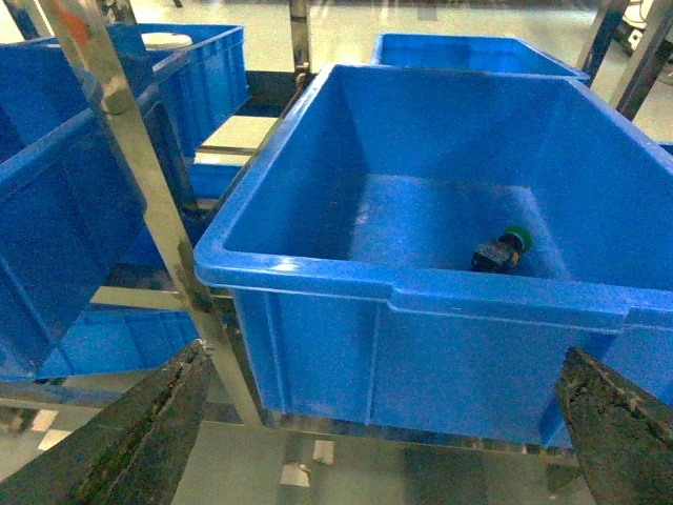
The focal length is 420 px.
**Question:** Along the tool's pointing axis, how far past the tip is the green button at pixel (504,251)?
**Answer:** 352 mm

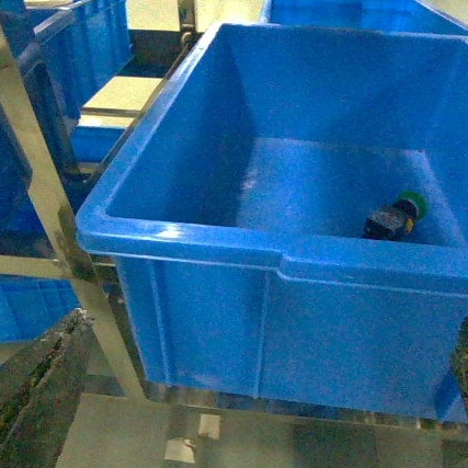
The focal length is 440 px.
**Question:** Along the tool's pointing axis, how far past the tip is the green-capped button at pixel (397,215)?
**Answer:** 356 mm

